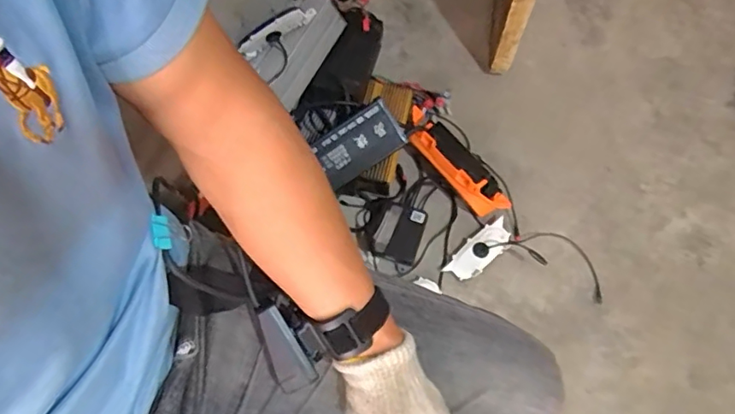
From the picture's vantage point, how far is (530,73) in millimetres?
1185

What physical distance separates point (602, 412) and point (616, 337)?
135 millimetres

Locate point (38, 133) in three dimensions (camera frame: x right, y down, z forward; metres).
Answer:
(-0.139, -0.031, 0.225)

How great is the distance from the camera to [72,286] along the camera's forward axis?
26.9cm

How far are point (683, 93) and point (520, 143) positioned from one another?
1.227 ft

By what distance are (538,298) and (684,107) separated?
54.2 centimetres

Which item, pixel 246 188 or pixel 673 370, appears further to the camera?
pixel 673 370

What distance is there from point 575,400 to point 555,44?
30.03 inches

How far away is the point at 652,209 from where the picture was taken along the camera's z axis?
3.383ft

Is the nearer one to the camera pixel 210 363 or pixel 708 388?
pixel 210 363

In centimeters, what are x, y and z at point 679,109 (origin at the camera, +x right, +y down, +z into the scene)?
(65.8, -20.4, 112.5)

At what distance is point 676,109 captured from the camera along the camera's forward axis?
1.12m

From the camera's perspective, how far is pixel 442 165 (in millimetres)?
1012

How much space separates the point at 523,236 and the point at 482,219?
82mm

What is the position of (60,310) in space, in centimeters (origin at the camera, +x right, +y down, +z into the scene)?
(-15.3, 5.2, 26.5)

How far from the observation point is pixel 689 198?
1.03 m

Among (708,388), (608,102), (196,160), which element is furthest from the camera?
(608,102)

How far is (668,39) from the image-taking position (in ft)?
3.92

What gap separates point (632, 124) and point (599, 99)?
3.38 inches

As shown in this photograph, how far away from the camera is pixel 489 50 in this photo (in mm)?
1228

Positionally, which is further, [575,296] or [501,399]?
[575,296]

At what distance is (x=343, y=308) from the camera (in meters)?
0.39

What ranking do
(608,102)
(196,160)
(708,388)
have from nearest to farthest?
(196,160) → (708,388) → (608,102)
